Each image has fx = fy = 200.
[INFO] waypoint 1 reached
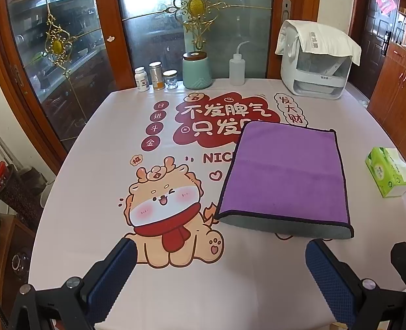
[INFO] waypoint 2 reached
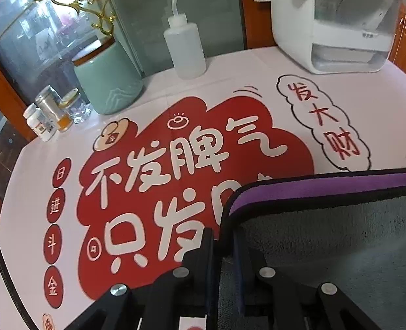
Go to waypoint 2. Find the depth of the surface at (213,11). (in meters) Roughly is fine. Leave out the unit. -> 0.35
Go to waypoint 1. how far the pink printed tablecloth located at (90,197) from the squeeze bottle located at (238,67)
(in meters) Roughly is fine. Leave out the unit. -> 0.66
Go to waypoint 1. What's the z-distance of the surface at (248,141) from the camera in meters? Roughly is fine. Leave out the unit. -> 0.52
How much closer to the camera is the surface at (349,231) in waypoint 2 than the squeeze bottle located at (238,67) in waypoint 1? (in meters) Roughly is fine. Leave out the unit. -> 0.59
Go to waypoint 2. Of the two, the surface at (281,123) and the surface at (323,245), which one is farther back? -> surface at (281,123)
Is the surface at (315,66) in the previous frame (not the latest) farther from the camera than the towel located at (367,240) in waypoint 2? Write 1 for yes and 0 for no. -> 1
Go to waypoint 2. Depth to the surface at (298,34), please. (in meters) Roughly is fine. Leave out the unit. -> 0.26
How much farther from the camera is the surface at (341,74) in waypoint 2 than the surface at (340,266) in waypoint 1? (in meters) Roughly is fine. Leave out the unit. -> 0.24
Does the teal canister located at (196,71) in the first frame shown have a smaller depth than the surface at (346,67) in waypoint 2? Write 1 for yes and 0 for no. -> 0
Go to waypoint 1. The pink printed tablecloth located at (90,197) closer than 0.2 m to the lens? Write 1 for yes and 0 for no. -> 0
